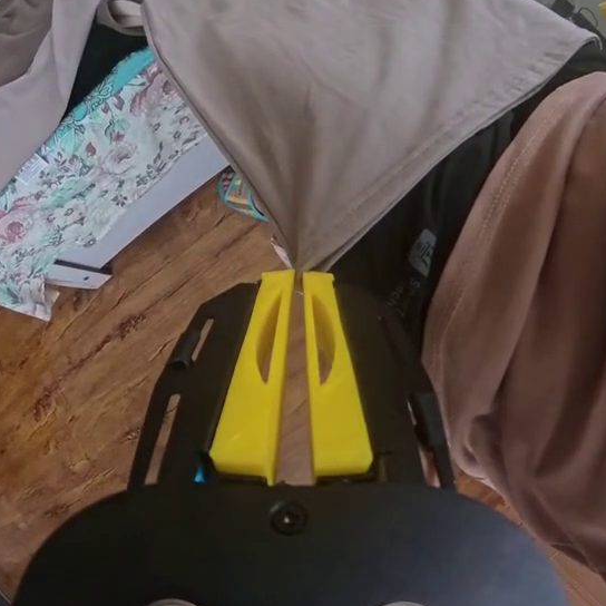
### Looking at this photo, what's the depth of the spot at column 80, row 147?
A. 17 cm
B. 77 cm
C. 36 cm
C

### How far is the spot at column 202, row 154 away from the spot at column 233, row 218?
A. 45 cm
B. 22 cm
B

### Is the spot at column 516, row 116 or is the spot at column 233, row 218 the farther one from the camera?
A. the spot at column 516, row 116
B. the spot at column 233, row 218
B

